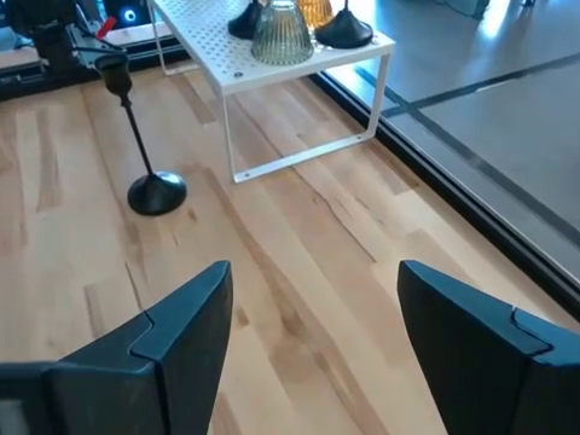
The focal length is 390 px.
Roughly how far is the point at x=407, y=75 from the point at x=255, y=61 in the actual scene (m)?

Around 2.22 m, point to point.

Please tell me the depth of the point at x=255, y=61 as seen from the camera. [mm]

Close to 420 mm.

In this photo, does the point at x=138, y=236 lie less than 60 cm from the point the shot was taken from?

yes

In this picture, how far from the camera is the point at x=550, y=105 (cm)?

That's 216 cm.

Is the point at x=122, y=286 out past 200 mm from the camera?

yes

